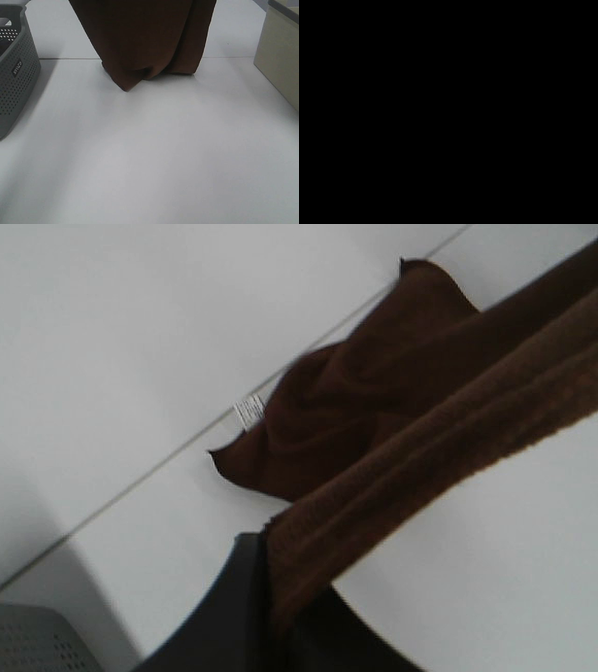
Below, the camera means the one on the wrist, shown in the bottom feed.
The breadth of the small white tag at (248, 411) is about 1 inch.
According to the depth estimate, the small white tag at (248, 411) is 20 inches from the camera.
